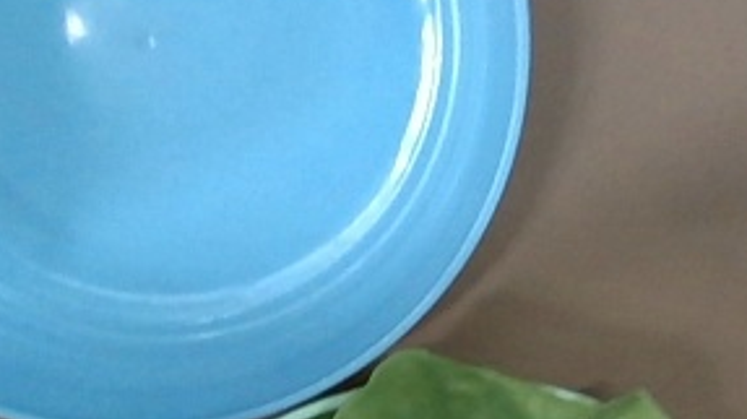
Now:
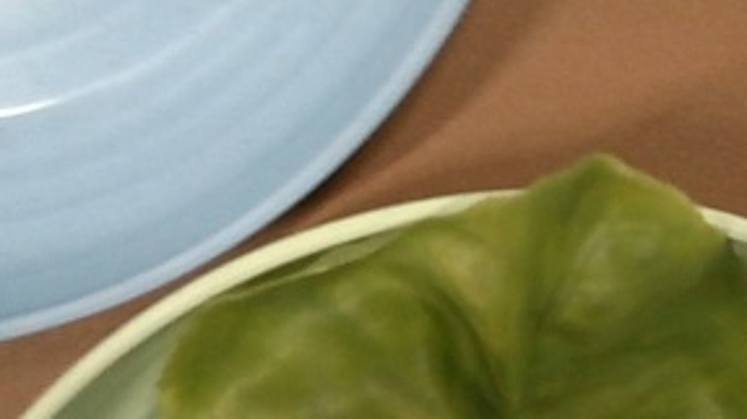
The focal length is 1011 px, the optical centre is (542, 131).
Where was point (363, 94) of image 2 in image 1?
[393, 317]
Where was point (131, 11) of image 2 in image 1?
[263, 244]
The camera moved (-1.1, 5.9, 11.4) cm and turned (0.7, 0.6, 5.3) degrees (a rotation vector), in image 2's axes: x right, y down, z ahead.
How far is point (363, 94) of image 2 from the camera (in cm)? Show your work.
Same point in image 1: (393, 317)
Lens distortion: small
Without the rotation = (393, 317) rotated by (-0.7, -0.6, -5.3) degrees = (400, 344)
Parallax in y = 344 - 94 = 250 px
Pixels from centre = 344 - 131 = 213 px
Depth = (focal length * move down - pixels from centre * move ahead) / parallax = (1011 * 5.9 - 213 * 11.4) / 250 = (5964.9 - 2428.2) / 250 = 3536.7 / 250 = 14.1 cm
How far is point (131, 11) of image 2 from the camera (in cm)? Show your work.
Same point in image 1: (263, 244)
Lens distortion: small
Without the rotation = (263, 244) rotated by (-0.7, -0.6, -5.3) degrees = (263, 283)
Parallax in y = 283 - 11 = 272 px
Pixels from centre = 283 - 131 = 152 px
Depth = (focal length * move down - pixels from centre * move ahead) / parallax = (1011 * 5.9 - 152 * 11.4) / 272 = (5964.9 - 1732.8) / 272 = 4232.1 / 272 = 15.6 cm
